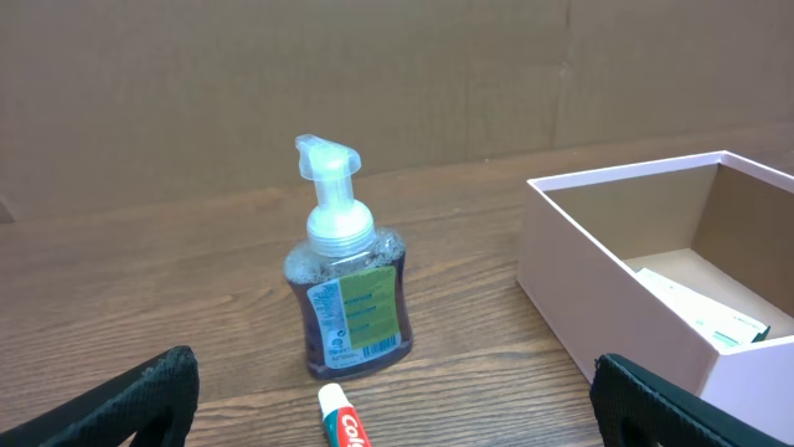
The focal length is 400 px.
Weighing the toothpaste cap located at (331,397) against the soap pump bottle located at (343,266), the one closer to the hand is the soap pump bottle.
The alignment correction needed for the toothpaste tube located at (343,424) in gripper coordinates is 3.3cm to the left and 14.4cm down.
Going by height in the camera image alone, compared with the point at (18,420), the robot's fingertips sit higher.
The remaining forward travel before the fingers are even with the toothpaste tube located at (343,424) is 9.5cm.
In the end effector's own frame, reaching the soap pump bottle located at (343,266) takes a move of 3.4cm to the left, 6.2cm down and 14.4cm forward.
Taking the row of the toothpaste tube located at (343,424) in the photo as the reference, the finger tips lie above it.
